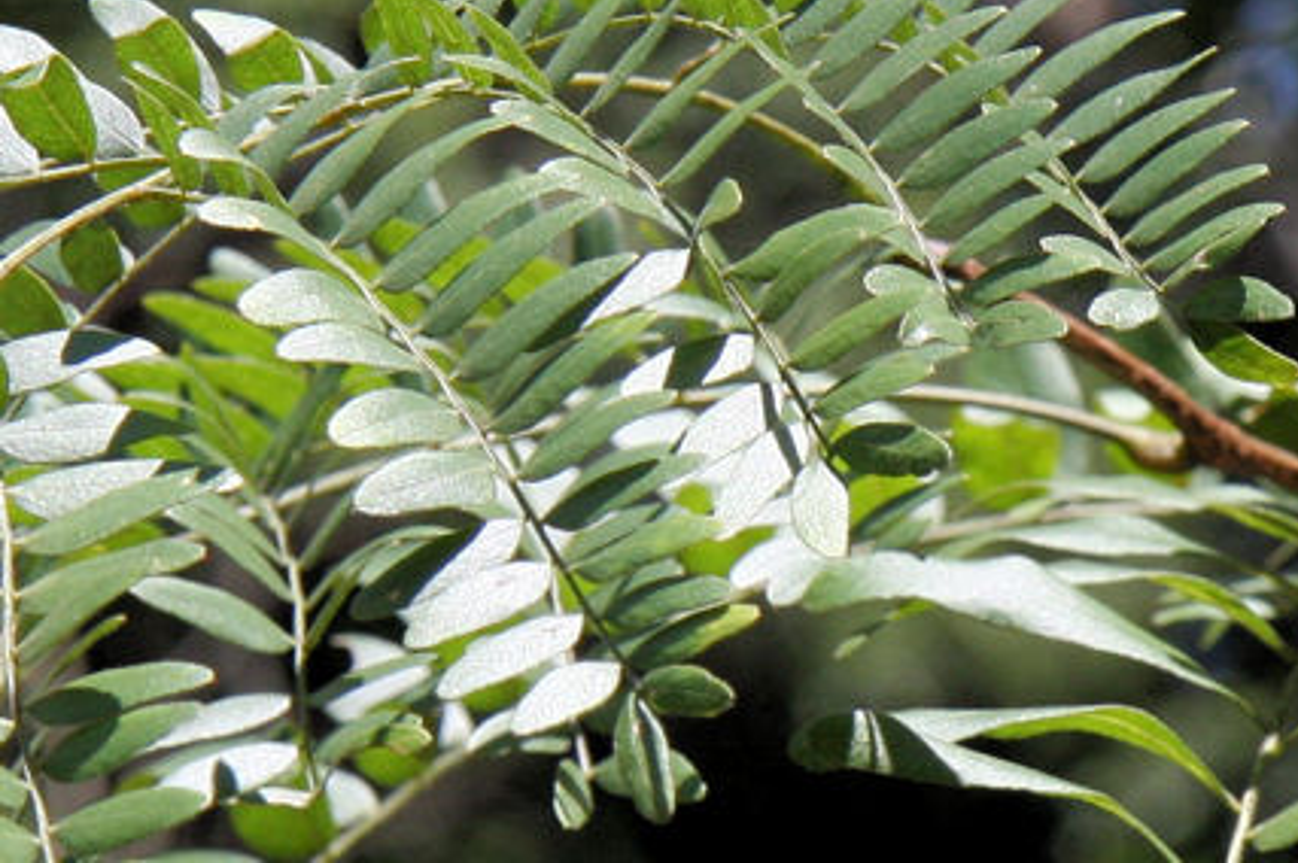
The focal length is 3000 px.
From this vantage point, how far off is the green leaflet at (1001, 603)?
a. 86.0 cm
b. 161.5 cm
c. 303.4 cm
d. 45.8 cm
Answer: d
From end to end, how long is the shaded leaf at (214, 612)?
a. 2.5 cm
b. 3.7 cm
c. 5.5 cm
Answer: a
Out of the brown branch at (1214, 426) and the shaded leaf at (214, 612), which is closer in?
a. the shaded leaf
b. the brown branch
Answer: a
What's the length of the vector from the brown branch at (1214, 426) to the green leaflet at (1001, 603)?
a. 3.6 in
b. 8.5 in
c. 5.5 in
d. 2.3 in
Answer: a
